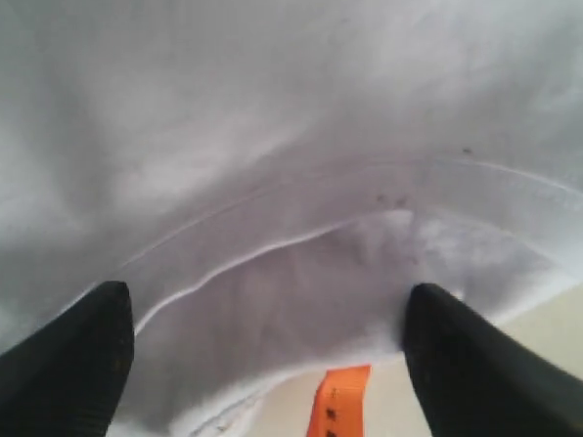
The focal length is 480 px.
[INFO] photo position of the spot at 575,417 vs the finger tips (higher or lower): Lower.
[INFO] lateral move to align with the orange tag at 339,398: Right 2 cm.
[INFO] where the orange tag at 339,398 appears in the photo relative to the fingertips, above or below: Below.
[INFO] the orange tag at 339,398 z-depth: 13 cm.
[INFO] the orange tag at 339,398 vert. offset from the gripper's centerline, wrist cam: Down 3 cm.
